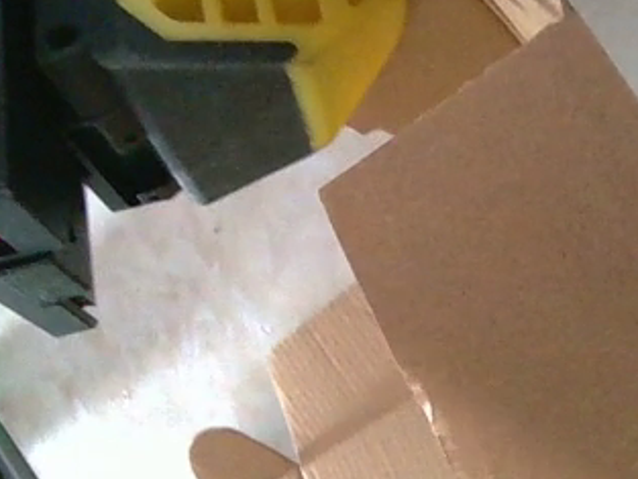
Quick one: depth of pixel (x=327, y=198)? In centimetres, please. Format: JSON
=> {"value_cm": 13.0}
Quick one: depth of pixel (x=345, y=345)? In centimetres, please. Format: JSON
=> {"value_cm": 33.5}
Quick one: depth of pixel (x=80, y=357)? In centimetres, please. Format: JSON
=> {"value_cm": 45.4}
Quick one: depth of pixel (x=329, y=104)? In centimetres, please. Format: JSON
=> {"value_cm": 17.7}
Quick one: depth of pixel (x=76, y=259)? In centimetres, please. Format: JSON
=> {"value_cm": 17.5}
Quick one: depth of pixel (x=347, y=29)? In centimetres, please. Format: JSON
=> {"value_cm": 17.0}
